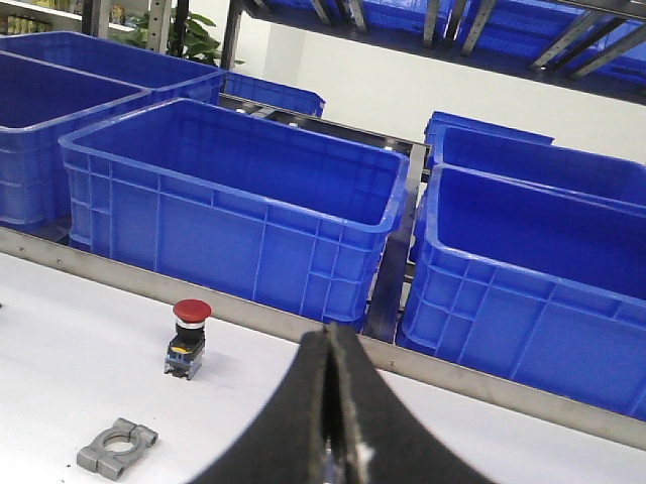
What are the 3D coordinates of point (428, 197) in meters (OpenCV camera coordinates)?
(0.149, -0.046, 0.684)

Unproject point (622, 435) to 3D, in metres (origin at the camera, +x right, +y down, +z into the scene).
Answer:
(0.354, 0.240, 0.586)

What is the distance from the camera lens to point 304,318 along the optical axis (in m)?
0.63

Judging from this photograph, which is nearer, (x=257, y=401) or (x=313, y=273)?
(x=257, y=401)

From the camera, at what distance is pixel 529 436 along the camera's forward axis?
564mm

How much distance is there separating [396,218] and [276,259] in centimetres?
16.0

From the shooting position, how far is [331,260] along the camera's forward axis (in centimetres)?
59.6

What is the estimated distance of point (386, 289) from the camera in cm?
73.2

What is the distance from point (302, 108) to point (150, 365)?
1.80m

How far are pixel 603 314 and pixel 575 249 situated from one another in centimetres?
31.7

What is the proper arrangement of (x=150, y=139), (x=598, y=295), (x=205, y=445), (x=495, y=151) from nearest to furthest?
(x=205, y=445) < (x=598, y=295) < (x=150, y=139) < (x=495, y=151)

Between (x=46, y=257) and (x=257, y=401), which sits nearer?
(x=257, y=401)

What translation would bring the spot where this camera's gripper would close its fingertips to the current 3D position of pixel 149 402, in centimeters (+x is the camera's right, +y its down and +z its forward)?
(-16.7, 13.5, 36.7)

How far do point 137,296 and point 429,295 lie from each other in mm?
378

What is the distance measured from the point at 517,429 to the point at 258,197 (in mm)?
399

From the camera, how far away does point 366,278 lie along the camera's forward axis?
612mm

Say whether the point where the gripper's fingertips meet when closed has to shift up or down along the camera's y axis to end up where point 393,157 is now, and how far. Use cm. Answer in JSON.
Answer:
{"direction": "up", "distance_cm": 15.5}

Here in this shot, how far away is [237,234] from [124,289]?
186 millimetres

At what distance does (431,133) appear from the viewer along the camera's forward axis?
183.3 cm

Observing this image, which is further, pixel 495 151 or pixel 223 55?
pixel 223 55

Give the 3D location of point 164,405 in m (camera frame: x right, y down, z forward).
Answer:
(-0.151, 0.169, 0.483)

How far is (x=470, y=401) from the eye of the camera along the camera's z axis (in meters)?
0.60

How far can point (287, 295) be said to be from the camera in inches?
25.01

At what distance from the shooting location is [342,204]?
2.920 feet

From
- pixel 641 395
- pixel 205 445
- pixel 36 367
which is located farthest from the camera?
pixel 641 395

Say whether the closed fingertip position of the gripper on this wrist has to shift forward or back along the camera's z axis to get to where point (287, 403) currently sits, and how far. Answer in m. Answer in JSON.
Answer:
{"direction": "back", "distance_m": 0.035}

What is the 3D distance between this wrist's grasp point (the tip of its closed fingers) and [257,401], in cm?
43.2
